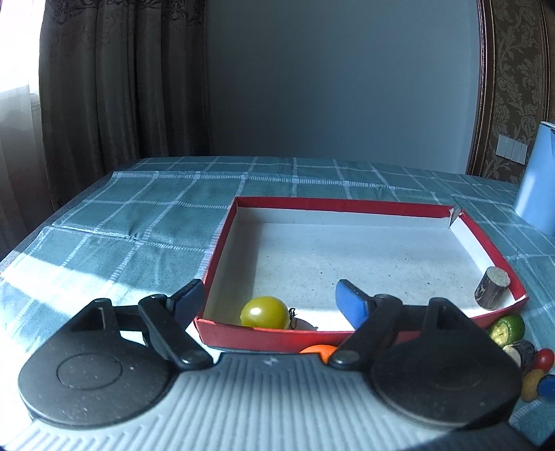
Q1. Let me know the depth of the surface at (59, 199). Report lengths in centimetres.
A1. 54.9

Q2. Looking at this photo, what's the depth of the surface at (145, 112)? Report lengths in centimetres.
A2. 79.5

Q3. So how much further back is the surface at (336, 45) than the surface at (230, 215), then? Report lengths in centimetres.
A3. 58.9

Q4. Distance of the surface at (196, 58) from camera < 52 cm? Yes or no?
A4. no

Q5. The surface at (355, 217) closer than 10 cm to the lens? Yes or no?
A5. no

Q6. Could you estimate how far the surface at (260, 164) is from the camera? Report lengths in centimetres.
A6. 53.1

